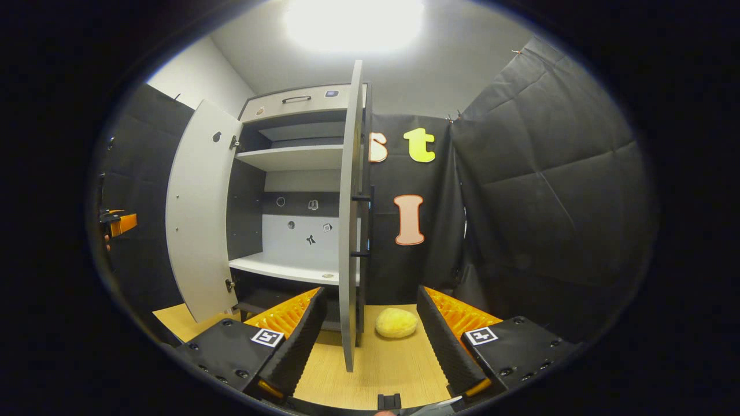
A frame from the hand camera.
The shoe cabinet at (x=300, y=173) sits twenty-nine inches from the camera.
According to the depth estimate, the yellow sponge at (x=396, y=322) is twenty inches from the camera.
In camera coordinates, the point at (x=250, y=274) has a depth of twenty-three inches.
